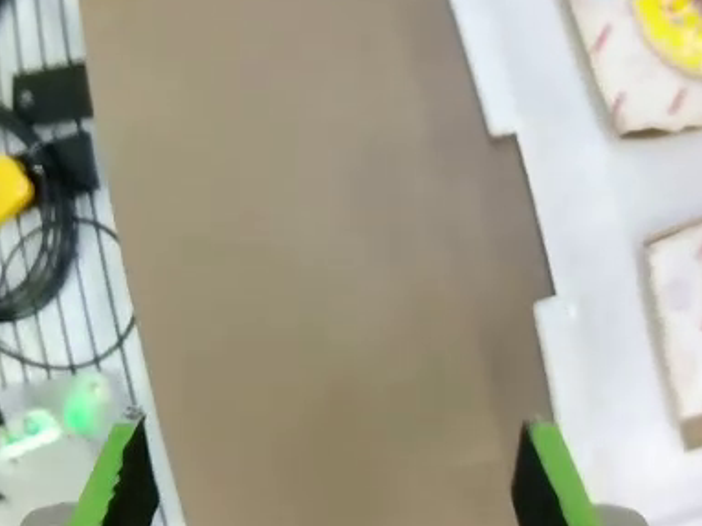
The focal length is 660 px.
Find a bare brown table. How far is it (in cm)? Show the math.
Pixel: (299, 162)
Endpoints: (124, 264), (524, 179)
Size in the image = √((524 - 124)² + (264 - 179)²) = 409 px
Physical size ≈ 26.9 cm
Distance from the camera = focal length · physical size / size in the image = 660 · 26.9 / 409 = 43.4 cm
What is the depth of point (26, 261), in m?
0.620
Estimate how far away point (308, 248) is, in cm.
41.8
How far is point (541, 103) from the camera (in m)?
0.379
